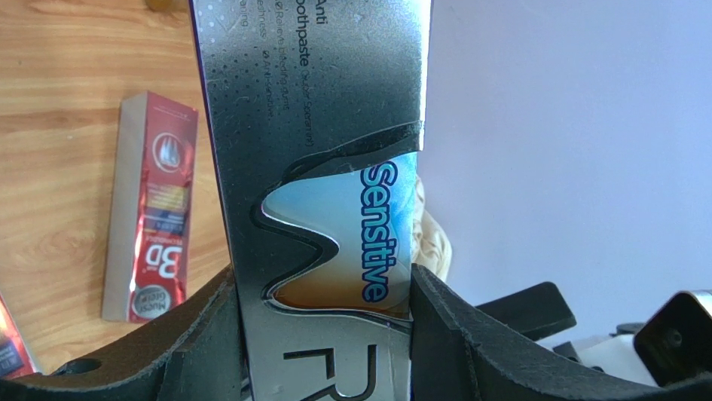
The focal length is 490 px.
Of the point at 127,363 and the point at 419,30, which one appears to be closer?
the point at 127,363

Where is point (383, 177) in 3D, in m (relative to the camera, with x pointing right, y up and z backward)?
(0.006, 0.005, -0.115)

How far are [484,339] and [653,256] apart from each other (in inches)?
30.46

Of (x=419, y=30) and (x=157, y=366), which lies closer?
(x=157, y=366)

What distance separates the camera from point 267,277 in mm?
122

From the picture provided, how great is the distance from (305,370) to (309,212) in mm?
50

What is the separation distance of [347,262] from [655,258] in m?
0.76

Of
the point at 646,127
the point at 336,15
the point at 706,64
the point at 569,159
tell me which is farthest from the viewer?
the point at 569,159

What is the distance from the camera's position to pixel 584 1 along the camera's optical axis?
2.361 feet

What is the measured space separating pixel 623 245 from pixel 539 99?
0.25 meters

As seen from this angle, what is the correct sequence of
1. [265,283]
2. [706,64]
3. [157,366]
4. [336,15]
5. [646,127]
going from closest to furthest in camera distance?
[157,366], [336,15], [265,283], [706,64], [646,127]

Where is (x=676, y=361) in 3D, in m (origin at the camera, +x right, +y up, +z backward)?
(0.138, -0.069, -0.214)

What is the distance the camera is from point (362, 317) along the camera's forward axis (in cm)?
13.1

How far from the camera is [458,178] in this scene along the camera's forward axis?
86.2 cm

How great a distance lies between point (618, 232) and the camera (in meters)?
0.76

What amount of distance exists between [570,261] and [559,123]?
8.69 inches

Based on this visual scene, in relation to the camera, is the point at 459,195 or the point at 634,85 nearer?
the point at 634,85

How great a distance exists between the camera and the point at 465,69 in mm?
822

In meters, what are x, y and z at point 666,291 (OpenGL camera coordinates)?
(0.458, -0.135, -0.738)

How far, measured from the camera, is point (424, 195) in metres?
0.90

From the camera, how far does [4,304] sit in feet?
1.00

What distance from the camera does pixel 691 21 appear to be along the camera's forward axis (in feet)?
2.17

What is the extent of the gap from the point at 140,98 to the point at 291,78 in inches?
14.24
